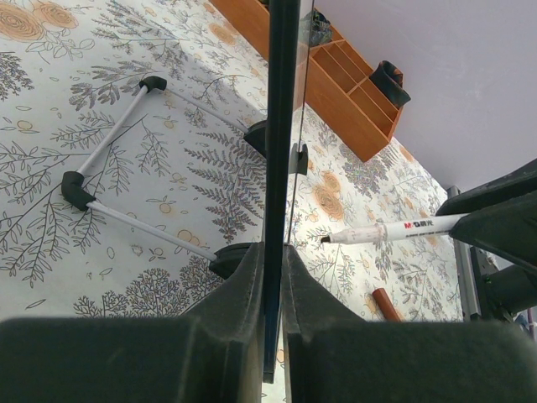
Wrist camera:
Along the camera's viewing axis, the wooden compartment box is 0.510 m out.
